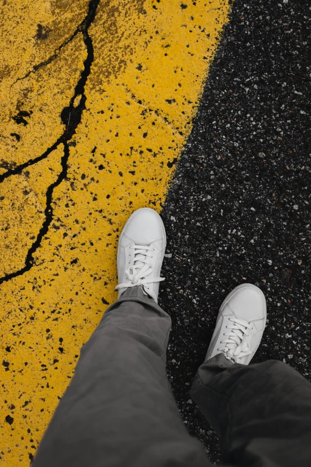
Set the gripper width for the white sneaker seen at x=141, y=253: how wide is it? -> 9.9 centimeters.
